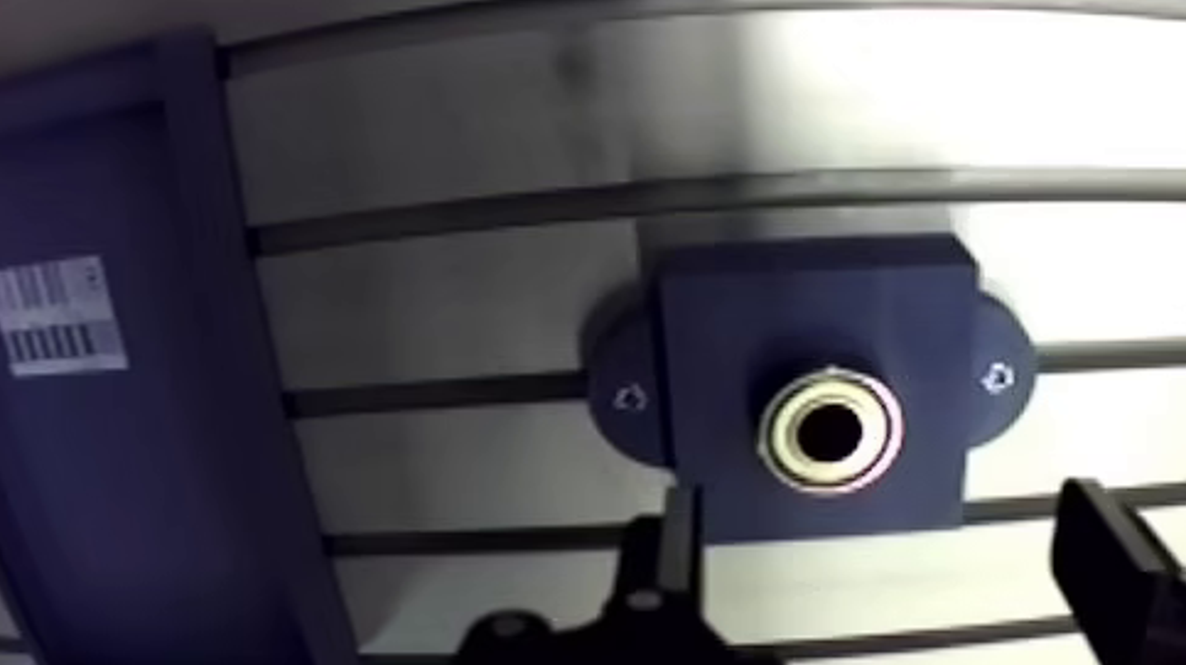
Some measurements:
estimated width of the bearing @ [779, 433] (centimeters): 3
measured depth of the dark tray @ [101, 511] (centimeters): 26
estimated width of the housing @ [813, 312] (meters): 0.08
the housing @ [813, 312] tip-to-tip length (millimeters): 119
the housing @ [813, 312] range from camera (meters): 0.22
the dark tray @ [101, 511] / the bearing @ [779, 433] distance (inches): 9
